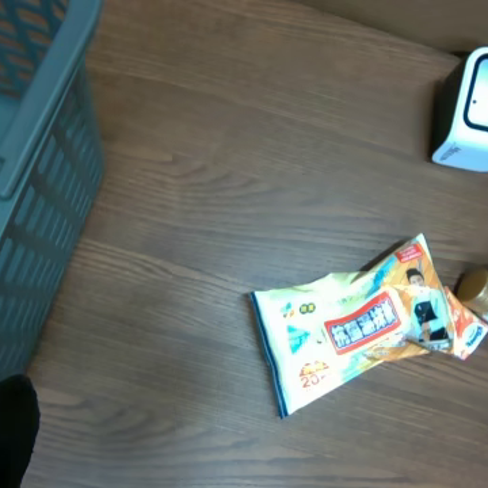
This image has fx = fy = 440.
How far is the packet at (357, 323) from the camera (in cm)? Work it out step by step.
Actual size ≈ 20.6 cm
Edges: (266, 354), (446, 294)
Size in the image = √((446 − 266)² + (354 − 294)²) = 190 px
Distance = focal length × actual size / size in the image = 440 × 20.6 / 190 = 47.7 cm
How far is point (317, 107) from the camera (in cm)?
55.5
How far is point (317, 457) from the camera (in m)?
0.482
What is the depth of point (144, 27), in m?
0.541
